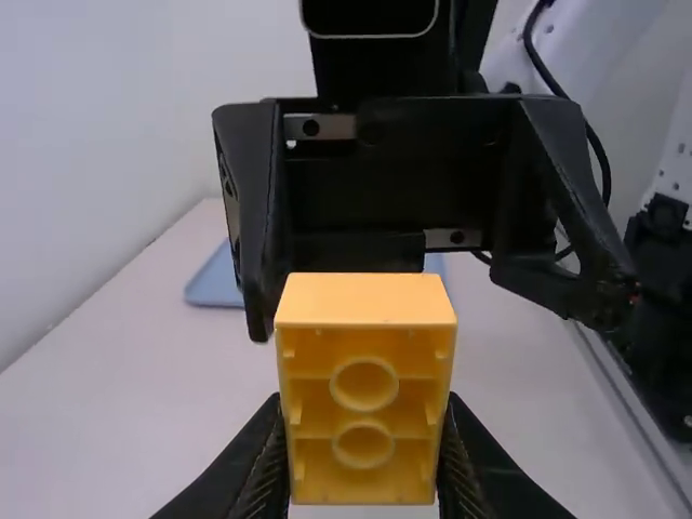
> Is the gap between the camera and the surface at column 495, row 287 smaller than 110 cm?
yes
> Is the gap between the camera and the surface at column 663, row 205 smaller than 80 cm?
yes
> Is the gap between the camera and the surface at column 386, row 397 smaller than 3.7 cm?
no
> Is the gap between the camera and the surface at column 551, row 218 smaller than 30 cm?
yes
